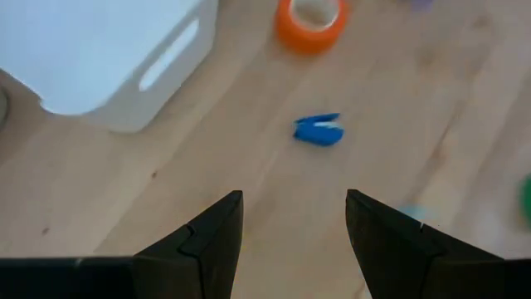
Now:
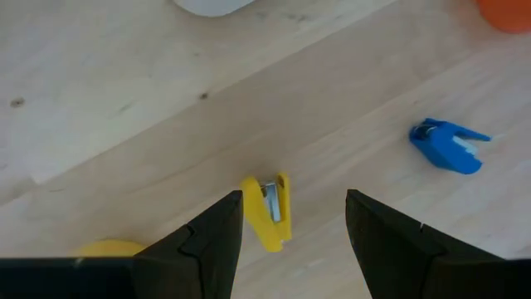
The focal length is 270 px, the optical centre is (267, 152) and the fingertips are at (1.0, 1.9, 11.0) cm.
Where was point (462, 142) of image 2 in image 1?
[323, 123]
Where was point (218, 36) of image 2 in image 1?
[149, 138]
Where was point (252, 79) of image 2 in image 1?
[179, 151]
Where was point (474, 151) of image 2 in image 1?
[334, 125]
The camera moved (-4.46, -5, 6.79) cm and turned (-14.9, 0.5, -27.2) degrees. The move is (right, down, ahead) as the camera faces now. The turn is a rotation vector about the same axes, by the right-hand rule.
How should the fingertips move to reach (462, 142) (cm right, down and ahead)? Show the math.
Match in image 1: (323, 123)
Lens distortion: small
Corrected for the turn = (323, 123) rotated by (14.9, -0.5, 27.2) degrees = (348, 82)
Disparity in x = 348 - 462 = -114 px
Pixels from centre = 348 - 267 = 81 px
Depth = (focal length * move right - pixels from centre * move ahead) / disparity = (270 * (-4.46) - 81 * 6.79) / (-114) = (-1204.2 - 549.99) / (-114) = -1754.19 / (-114) = 15.4 cm
Right of the camera ≈ 11.3 cm
Down from the camera ≈ -0.6 cm
Offset = (right, down, depth) - fingertips = (11.3, -0.6, 15.4) - (1.0, 1.9, 11.0) = (10.3, -2.5, 4.4) cm
Between the fingers? no
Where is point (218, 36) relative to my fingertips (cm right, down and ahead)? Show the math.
Match in image 1: (149, 138)
Lens distortion: small
Corrected for the turn = (149, 138) rotated by (14.9, -0.5, 27.2) degrees = (175, 9)
Disparity in x = 175 - 218 = -43 px
Pixels from centre = 175 - 267 = -92 px
Depth = (focal length * move right - pixels from centre * move ahead) / disparity = (270 * (-4.46) - (-92) * 6.79) / (-43) = (-1204.2 - (-624.68)) / (-43) = -579.52 / (-43) = 13.5 cm
Right of the camera = (x - centre x) * depth / focal length = (218 - 267) * 13.5 / 270 = -2.5 cm
Down from the camera = (y - centre y) * depth / focal length = (36 - 152) * 13.5 / 270 = -5.8 cm
Offset = (right, down, depth) - fingertips = (-2.5, -5.8, 13.5) - (1.0, 1.9, 11.0) = (-3.5, -7.7, 2.5) cm
Between the fingers? no
